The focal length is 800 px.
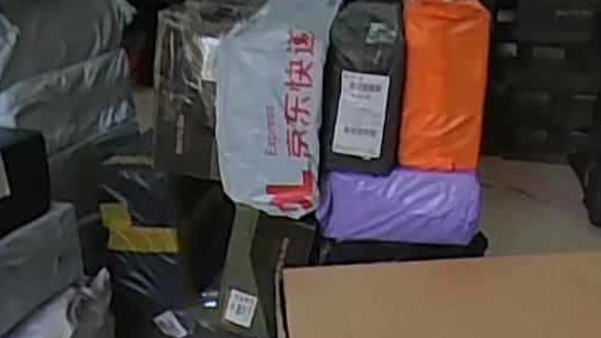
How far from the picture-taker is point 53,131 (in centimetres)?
135.2

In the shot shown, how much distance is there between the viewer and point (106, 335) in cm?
136.1

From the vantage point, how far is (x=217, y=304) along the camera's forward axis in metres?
1.416

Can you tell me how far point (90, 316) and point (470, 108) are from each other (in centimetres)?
69.0

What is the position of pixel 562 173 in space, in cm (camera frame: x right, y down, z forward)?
(79.4, 1.3, 235.8)

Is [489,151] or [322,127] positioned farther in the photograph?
[489,151]

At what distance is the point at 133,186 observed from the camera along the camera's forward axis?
4.360 ft

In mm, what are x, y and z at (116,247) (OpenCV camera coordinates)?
(-310, 134, 1375)

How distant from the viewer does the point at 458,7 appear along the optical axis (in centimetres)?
125.0

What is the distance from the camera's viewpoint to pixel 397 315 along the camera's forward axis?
3.102 feet

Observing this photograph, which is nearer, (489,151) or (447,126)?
(447,126)

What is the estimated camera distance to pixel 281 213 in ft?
4.147

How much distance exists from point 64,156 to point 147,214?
0.569 ft

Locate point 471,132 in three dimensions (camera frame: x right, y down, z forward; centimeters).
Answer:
(27.5, -5.9, 126.3)

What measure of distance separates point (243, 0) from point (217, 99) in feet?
0.692

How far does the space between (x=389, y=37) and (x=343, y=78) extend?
105mm

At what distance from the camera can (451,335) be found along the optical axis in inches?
37.27

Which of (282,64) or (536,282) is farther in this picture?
(282,64)

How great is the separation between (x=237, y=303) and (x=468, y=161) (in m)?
0.455

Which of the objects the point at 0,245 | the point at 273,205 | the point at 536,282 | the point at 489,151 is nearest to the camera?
the point at 536,282

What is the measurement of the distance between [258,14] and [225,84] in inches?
6.84

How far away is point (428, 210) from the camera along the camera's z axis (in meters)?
1.271

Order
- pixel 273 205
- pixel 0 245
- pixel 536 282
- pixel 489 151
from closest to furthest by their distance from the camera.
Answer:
pixel 536 282
pixel 0 245
pixel 273 205
pixel 489 151
